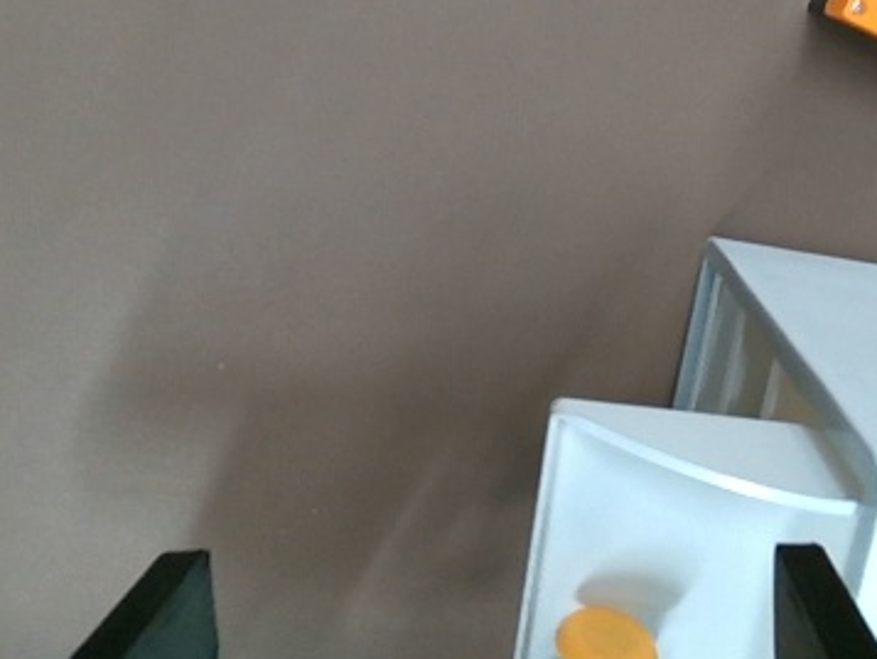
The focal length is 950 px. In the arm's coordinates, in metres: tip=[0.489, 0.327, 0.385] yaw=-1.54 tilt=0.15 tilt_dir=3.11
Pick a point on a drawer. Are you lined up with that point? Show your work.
Drawer: at (590, 483)
Where the gripper would land: (535, 144)
Gap right in the picture ≈ 0.022 m
Gap up in the picture ≈ -0.073 m
Picture right, in the arm's axes = (cos(yaw), sin(yaw)) = (cos(-1.54), sin(-1.54)) = (0.031, -1.000)
Picture up, in the arm's axes = (-sin(yaw), cos(yaw)) = (1.000, 0.031)
Move = gap right × picture right + gap up × picture up = 0.022 × (0.031, -1.000) + (-0.073) × (1.000, 0.031) = (-0.072, -0.024) m
New position = tip + move = (0.489, 0.327) + (-0.072, -0.024) = (0.417, 0.303) m
Length of the move = √((-0.072)² + (-0.024)²) = 0.076 m
Lined up (within 0.02 m)? 0.076 ≥ 0.02, so no
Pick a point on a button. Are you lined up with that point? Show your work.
Button: at (600, 657)
Where the gripper would land: (535, 144)
Gap right in the picture ≈ 0.024 m
Gap up in the picture ≈ -0.128 m
Picture right, in the arm's axes = (cos(yaw), sin(yaw)) = (cos(-1.54), sin(-1.54)) = (0.031, -1.000)
Picture up, in the arm's axes = (-sin(yaw), cos(yaw)) = (1.000, 0.031)
Move = gap right × picture right + gap up × picture up = 0.024 × (0.031, -1.000) + (-0.128) × (1.000, 0.031) = (-0.127, -0.028) m
New position = tip + move = (0.489, 0.327) + (-0.127, -0.028) = (0.362, 0.299) m
Length of the move = √((-0.127)² + (-0.028)²) = 0.130 m
Lined up (within 0.02 m)? 0.130 ≥ 0.02, so no
